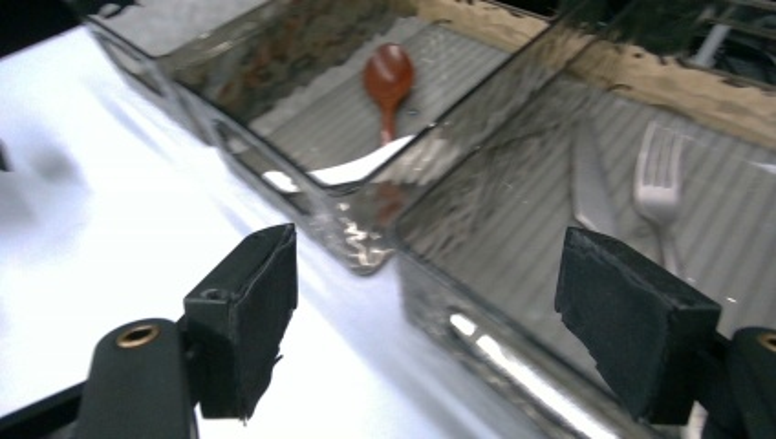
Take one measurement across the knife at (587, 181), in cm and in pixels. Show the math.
True size ≈ 2.2 cm
Edge pixels: (573, 185), (605, 177)
Size in the image = √((605 − 573)² + (185 − 177)²) = 33 px
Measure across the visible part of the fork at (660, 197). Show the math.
True size ≈ 2.6 cm
Edge pixels: (635, 197), (679, 198)
Size in the image = √((679 − 635)² + (198 − 197)²) = 44 px
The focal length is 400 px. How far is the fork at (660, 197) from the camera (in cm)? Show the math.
Distance from the camera = focal length × true size / size in the image = 400 × 2.6 / 44 = 23.6 cm
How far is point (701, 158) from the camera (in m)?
0.257
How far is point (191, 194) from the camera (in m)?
0.280
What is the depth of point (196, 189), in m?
0.283
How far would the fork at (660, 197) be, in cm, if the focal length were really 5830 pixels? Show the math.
Distance from the camera = focal length × true size / size in the image = 5830 × 2.6 / 44 = 344.5 cm
